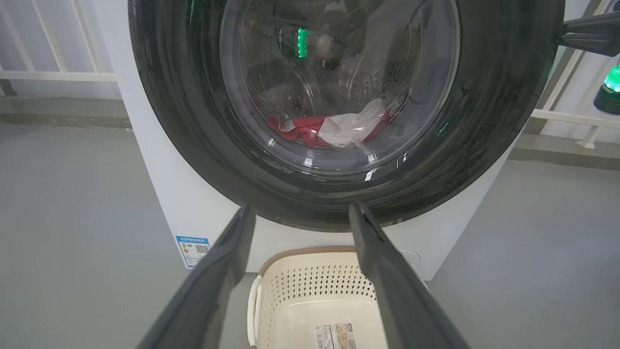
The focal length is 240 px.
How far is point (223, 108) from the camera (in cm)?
32.3
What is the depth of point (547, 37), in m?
0.23
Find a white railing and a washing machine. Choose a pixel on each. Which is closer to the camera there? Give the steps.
White railing: pixel (89, 76), depth ~ 103.1 cm
Washing machine: pixel (313, 105), depth ~ 41.5 cm
Depths: 41.5 < 103.1
Closer: washing machine
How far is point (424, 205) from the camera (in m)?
0.35
